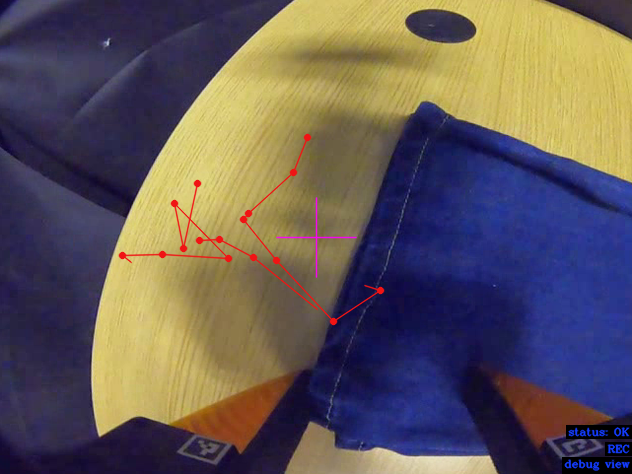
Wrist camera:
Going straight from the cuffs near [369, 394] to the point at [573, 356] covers 106 mm.
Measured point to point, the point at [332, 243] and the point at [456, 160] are 78 mm apart.
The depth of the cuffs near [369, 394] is 127 mm.
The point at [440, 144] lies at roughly 144 mm from the camera.
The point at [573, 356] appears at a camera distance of 107 mm.
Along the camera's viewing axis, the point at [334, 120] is 168 mm out.
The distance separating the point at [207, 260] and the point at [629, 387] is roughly 258 mm.
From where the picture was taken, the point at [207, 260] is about 167 mm away.
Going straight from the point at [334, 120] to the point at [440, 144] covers 62 mm.
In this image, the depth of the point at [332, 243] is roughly 154 mm.
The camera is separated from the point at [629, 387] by 90 mm.
